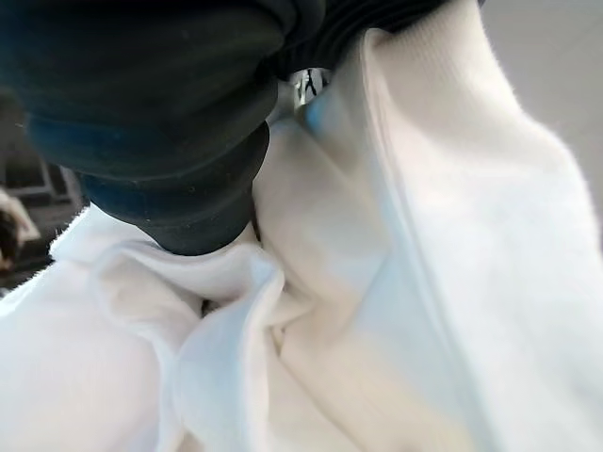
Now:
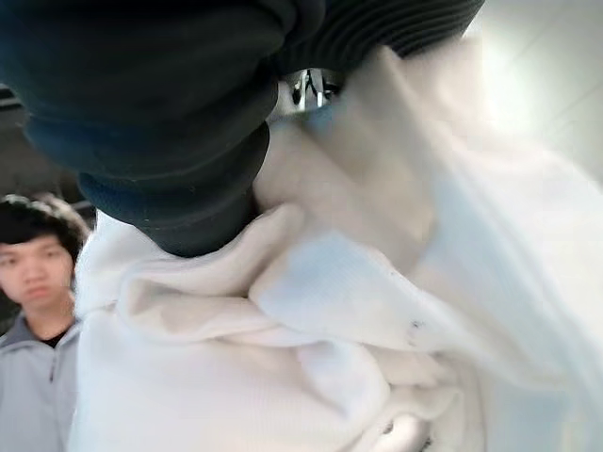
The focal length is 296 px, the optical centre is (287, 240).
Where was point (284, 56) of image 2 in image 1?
on the gripper
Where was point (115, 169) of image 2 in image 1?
on the gripper
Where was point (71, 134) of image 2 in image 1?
on the gripper
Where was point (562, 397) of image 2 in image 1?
out of view
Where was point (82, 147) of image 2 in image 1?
on the gripper
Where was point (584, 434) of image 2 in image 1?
out of view
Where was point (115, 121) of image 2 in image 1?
on the gripper
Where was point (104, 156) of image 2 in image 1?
on the gripper
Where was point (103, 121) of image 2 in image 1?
on the gripper
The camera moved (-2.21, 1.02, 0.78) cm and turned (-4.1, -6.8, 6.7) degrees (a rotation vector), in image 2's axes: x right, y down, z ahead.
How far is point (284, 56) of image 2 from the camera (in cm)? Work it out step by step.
Same point in image 1: it moves with the camera, so can't triangulate
Depth ≈ 8.1 cm
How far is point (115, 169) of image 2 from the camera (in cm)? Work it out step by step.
Same point in image 1: it moves with the camera, so can't triangulate
Depth ≈ 5.9 cm
